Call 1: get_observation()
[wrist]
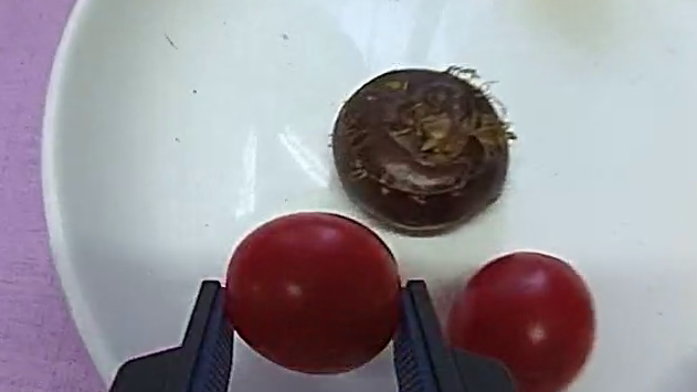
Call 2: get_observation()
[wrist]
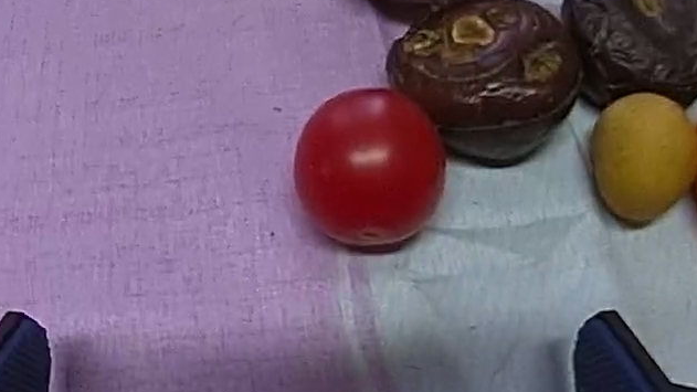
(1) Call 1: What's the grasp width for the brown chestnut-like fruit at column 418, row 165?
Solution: The brown chestnut-like fruit at column 418, row 165: about 4.1 cm.
